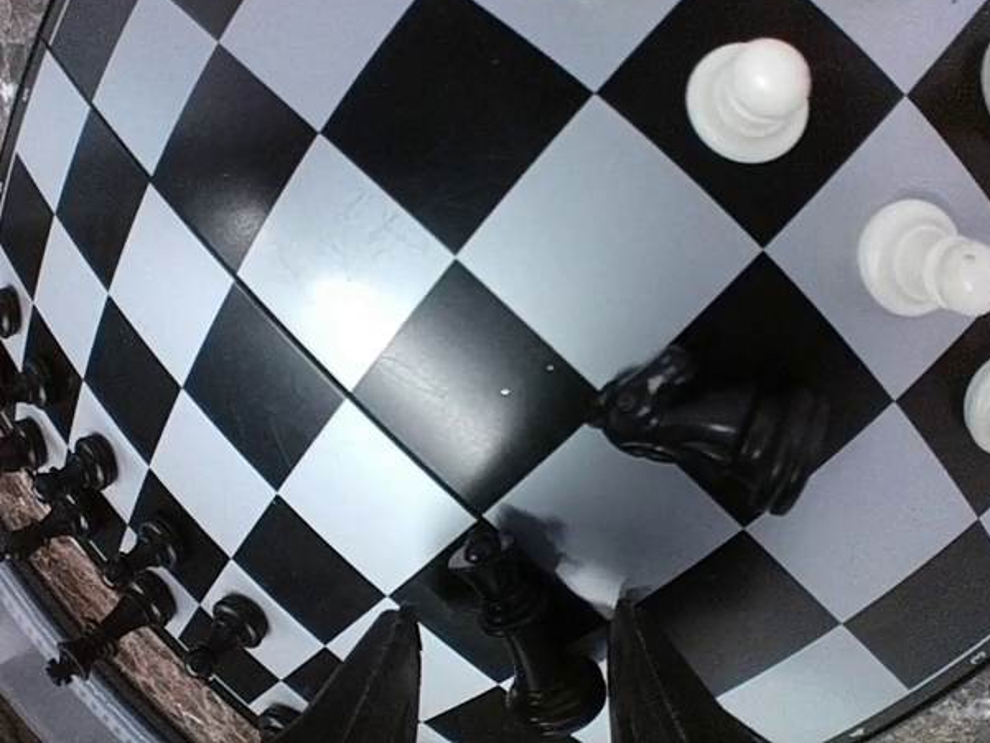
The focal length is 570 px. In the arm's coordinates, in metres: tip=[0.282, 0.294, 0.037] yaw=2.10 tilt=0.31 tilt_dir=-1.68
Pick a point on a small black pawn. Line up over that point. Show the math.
Small black pawn: pixel (239, 623)
Spot straight below the gripper: (513, 635)
Error right in the picture ≈ -0.073 m
Error up in the picture ≈ -0.024 m (measured parallel to the ground, though from here the point appears above the landing spot)
Picture right, in the arm's axes = (cos(yaw), sin(yaw)) = (cos(2.10), sin(2.10)) = (-0.505, 0.863)
Picture up, in the arm's axes = (-sin(yaw), cos(yaw)) = (-0.863, -0.505)
Move = error right · picture right + error up · picture up = -0.073 · (-0.505, 0.863) + (-0.024) · (-0.863, -0.505) = (0.058, -0.051) m
New position = tip + move = (0.282, 0.294) + (0.058, -0.051) = (0.340, 0.243) m
Length of the move = √(0.058² + (-0.051)²) = 0.077 m
Lined up before moving (within 0.02 m)? 0.077 ≥ 0.02, so no
